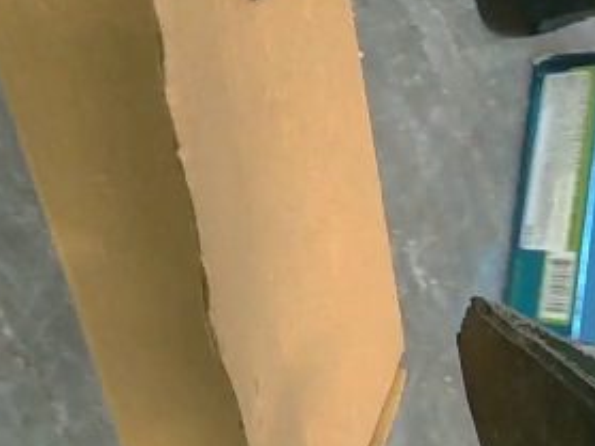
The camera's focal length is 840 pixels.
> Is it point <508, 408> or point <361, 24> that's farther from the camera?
point <361, 24>
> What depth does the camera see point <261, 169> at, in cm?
18.0
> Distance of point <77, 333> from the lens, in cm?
33.7
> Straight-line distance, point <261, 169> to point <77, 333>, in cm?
18.6
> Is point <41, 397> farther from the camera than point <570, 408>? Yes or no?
Yes
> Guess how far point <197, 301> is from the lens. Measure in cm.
17.7
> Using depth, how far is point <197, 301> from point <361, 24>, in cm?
31.6
